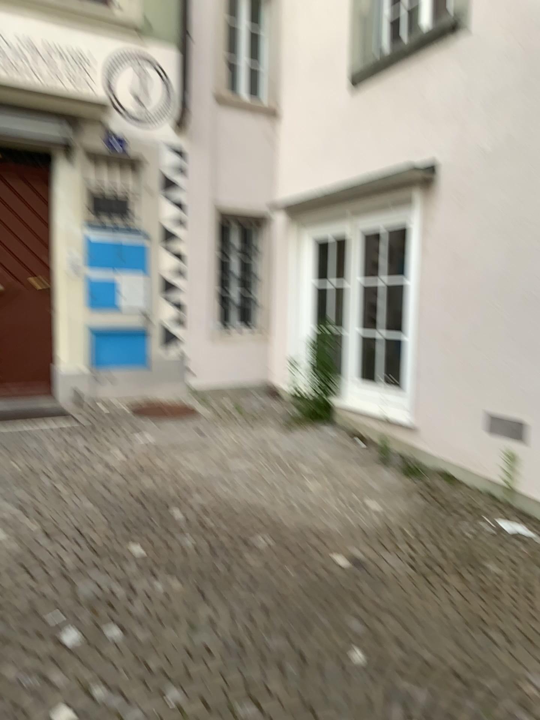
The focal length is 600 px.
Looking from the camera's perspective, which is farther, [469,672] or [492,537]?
[492,537]

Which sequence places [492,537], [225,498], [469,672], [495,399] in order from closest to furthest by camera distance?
[469,672] < [492,537] < [225,498] < [495,399]

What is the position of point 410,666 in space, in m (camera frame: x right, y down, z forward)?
(0.55, 1.22, 2.38)

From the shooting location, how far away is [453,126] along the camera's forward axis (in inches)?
175

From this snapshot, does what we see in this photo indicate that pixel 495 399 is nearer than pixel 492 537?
No

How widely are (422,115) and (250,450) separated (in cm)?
299

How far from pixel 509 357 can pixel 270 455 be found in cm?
191

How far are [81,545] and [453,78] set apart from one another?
4047mm

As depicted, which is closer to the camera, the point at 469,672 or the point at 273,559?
the point at 469,672

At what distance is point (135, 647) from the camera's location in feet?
7.85

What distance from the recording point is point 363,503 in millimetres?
3930

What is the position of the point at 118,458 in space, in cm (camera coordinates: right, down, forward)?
(-113, 74, 445)

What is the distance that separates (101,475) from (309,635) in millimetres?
2077

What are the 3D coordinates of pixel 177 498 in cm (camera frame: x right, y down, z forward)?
(-60, 89, 382)

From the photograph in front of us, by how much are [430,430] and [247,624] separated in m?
2.61

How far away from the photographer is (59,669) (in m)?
2.26

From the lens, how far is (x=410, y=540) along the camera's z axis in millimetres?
3467

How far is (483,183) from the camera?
418 cm

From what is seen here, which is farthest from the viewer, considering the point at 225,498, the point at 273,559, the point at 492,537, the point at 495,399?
the point at 495,399

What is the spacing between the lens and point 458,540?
350 centimetres

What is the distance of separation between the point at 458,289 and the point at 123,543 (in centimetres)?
290

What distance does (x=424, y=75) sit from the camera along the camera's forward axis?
4762 mm

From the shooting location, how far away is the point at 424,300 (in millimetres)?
4707
